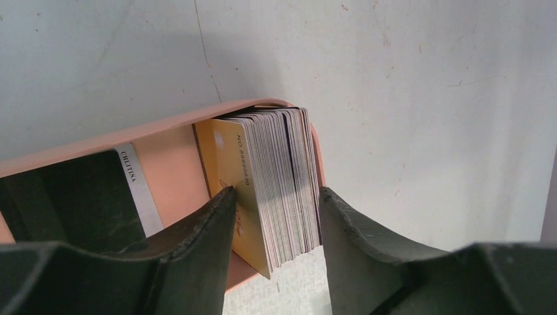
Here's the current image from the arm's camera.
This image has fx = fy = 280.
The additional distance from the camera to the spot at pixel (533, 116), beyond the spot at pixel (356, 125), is 200 millimeters.
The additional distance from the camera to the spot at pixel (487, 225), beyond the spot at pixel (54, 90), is 294 millimeters.
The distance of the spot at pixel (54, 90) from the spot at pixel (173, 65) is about 59 millimeters.
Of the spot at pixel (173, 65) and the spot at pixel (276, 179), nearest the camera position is the spot at pixel (276, 179).
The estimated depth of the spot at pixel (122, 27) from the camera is 148 millimeters.
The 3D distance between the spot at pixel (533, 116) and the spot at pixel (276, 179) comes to 517 millimeters.
